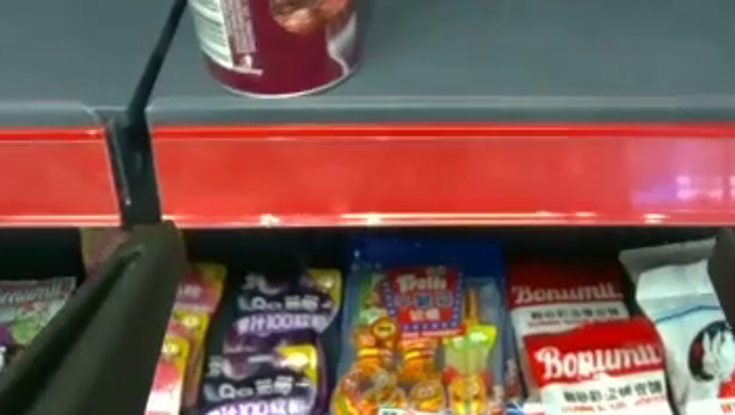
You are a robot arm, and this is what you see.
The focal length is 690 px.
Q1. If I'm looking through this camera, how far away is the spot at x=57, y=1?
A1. 0.347 m

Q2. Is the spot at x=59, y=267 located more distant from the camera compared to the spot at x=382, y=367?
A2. Yes

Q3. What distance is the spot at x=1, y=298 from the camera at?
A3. 0.743 m

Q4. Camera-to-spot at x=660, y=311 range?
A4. 0.632 m

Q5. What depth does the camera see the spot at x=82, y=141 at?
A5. 0.281 m

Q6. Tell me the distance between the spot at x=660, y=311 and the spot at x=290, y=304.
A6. 0.363 m

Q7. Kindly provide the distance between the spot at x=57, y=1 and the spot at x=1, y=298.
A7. 0.505 m

